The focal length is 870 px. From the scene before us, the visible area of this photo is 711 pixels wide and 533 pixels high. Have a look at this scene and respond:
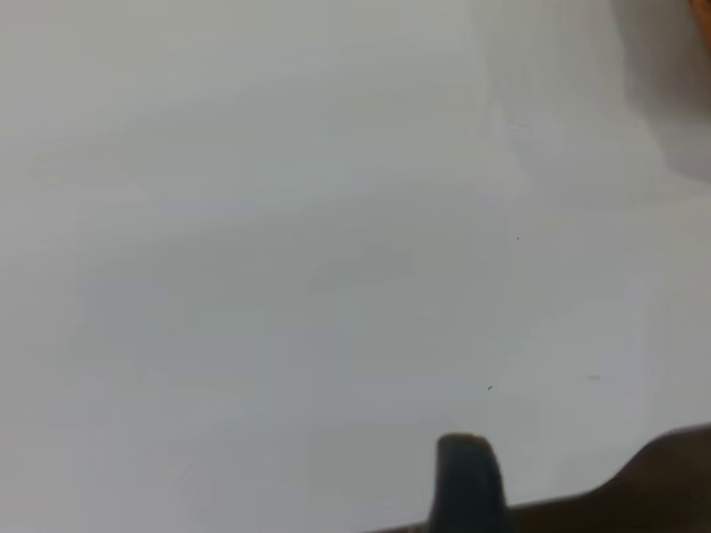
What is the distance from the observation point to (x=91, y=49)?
1.986ft

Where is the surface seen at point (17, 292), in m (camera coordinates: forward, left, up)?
(0.543, 0.209, -0.016)

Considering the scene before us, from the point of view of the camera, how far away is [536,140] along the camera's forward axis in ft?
1.815

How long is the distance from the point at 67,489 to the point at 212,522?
0.087 meters

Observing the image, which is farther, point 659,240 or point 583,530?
point 583,530

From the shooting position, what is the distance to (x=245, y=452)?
49.5cm

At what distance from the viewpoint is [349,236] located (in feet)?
1.771

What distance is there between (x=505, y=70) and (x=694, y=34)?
123mm

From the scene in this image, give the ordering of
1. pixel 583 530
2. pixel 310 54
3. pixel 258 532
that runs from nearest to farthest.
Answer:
pixel 258 532 < pixel 310 54 < pixel 583 530

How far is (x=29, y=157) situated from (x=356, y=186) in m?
0.217

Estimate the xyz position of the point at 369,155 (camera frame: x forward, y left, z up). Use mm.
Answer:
(559, -9, 71)

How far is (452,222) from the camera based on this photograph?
1.763 feet

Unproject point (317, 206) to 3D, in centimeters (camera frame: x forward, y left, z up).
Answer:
(54.9, 2.4, 3.8)

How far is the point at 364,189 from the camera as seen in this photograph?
21.68 inches

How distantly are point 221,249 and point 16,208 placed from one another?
138mm

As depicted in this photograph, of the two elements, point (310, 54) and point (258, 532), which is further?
point (310, 54)

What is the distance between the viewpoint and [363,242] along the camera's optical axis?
1.764 ft

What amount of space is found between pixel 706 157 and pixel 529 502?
239mm

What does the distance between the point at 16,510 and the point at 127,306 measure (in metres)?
0.132

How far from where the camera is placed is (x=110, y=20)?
61.2 centimetres

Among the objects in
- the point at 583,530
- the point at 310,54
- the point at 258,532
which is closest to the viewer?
the point at 258,532

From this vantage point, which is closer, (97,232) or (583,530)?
(97,232)

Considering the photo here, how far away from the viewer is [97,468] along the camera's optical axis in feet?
1.637
